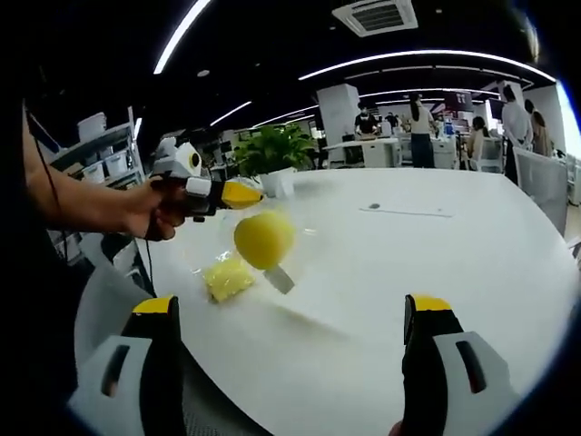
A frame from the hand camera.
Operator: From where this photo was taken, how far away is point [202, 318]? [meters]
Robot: Around 0.281m
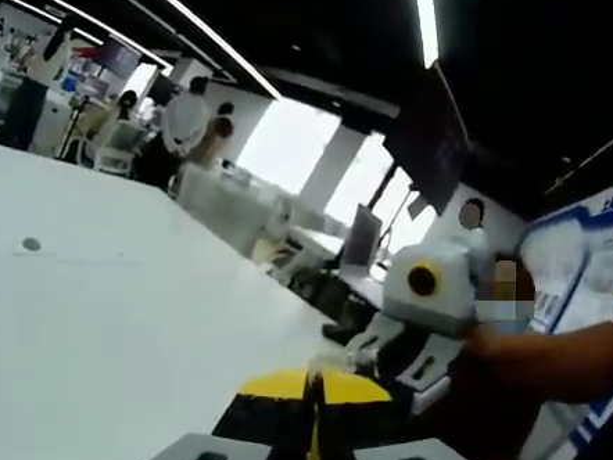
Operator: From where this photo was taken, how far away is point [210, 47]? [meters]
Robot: Around 4.105m
